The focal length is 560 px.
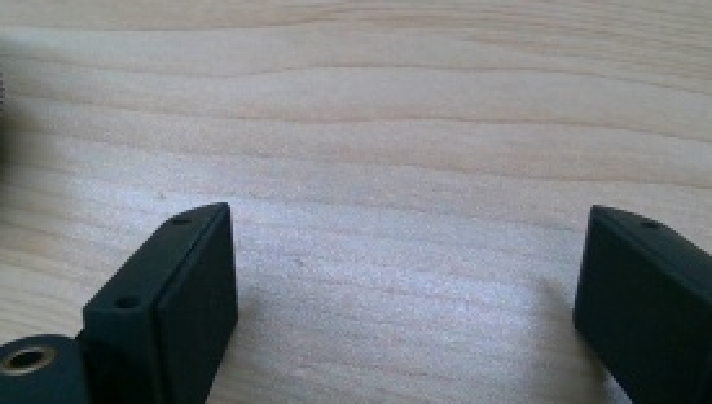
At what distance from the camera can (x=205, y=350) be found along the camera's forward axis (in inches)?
3.06

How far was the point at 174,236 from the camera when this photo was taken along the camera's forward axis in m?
0.081

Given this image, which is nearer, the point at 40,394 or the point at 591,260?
the point at 40,394

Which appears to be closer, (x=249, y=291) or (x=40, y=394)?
(x=40, y=394)

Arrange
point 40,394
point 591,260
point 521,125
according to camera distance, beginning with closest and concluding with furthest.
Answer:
point 40,394
point 591,260
point 521,125

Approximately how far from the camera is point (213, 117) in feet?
0.434

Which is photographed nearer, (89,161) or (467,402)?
(467,402)

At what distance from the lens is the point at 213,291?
0.268 feet

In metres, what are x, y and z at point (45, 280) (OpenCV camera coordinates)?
(-0.062, 0.016, 0.111)

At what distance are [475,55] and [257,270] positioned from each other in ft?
0.253

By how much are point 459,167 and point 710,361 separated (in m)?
0.070

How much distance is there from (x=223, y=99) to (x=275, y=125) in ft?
0.049

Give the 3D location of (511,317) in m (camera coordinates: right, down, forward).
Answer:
(0.030, 0.022, 0.108)

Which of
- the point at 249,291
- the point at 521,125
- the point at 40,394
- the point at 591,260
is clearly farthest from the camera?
the point at 521,125

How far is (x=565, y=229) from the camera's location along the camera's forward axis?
0.118m

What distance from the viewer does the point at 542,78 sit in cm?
14.0

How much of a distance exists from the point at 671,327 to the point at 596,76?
8.7cm

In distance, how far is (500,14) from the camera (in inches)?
5.94

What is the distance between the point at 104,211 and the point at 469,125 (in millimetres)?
83

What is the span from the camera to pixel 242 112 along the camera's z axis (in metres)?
0.133

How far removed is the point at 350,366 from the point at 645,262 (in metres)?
0.054

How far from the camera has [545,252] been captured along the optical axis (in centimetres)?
11.5

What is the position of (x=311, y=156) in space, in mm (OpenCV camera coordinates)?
(-10, -10, 127)
